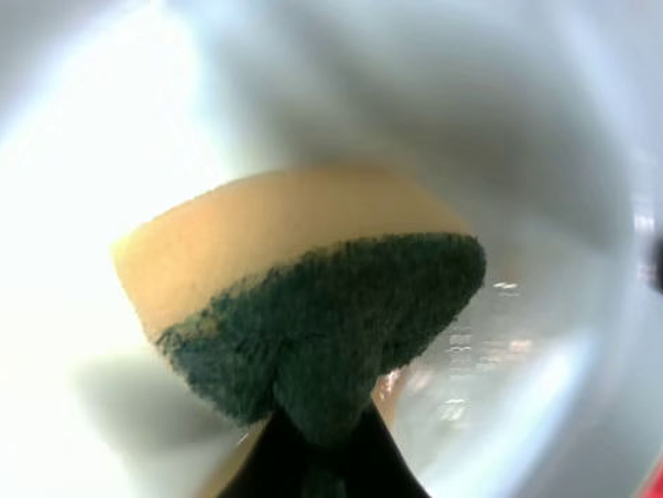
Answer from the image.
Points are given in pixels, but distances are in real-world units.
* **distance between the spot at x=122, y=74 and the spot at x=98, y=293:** 36 millimeters.
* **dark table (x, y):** Not visible.
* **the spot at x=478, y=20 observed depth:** 87 millimeters.
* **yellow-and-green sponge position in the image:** x=301, y=298
